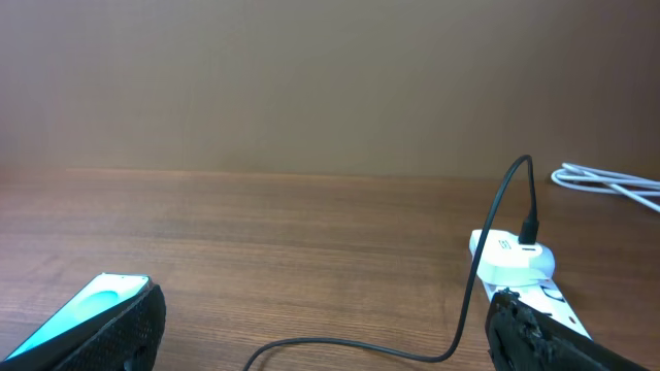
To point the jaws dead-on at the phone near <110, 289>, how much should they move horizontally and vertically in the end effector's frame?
23.7 centimetres to the left and 18.3 centimetres down
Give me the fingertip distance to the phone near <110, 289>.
36.5 centimetres
